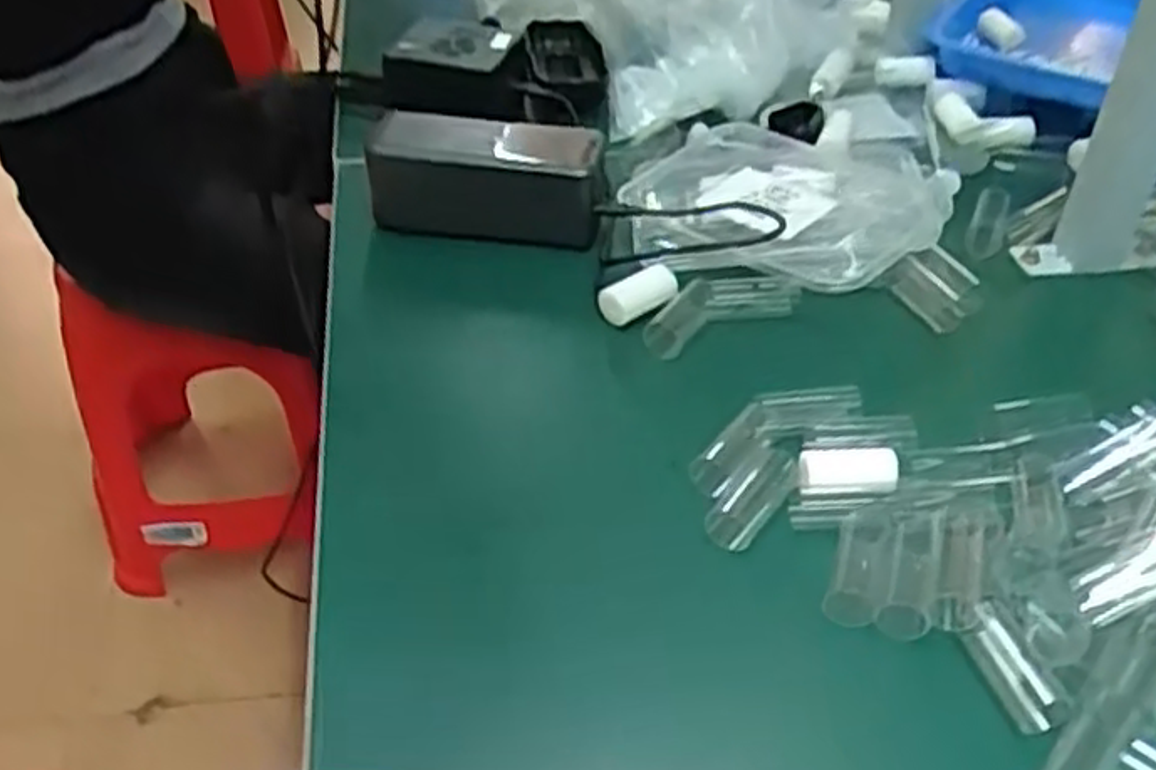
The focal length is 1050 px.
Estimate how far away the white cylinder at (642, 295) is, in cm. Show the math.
Edges: (600, 314), (676, 276)
Physical size ≈ 4.5 cm
Size in the image = √((676 - 600)² + (314 - 276)²) = 85 px
Depth = focal length × physical size / size in the image = 1050 × 4.5 / 85 = 55.6 cm
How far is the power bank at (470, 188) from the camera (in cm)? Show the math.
Edges: (366, 167), (605, 190)
Physical size ≈ 13.9 cm
Size in the image = √((605 - 366)² + (190 - 167)²) = 240 px
Depth = focal length × physical size / size in the image = 1050 × 13.9 / 240 = 60.8 cm
